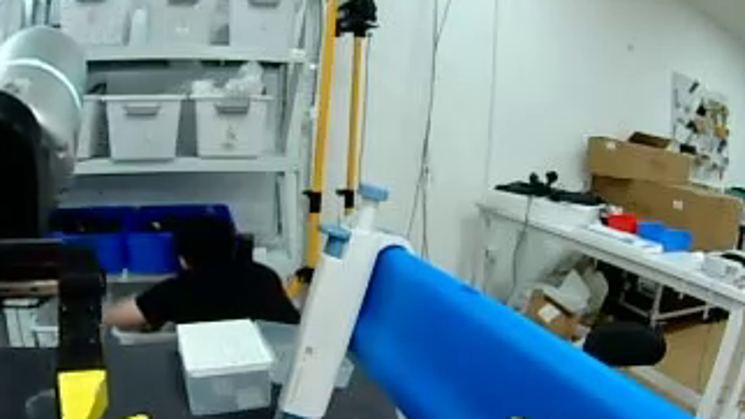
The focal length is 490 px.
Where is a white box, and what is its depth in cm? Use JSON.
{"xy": [225, 355], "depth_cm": 56.7}
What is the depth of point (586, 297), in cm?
254.9
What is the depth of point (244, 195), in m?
2.355
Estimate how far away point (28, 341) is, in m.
1.688
